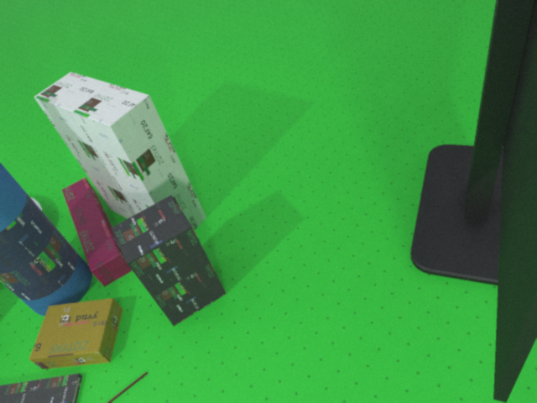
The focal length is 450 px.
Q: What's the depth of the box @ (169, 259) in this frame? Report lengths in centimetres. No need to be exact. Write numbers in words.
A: Forty-seven centimetres.
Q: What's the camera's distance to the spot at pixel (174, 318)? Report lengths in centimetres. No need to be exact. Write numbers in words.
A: Fifty-three centimetres.
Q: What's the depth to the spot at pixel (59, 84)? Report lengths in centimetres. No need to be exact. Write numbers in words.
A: Fifty-seven centimetres.
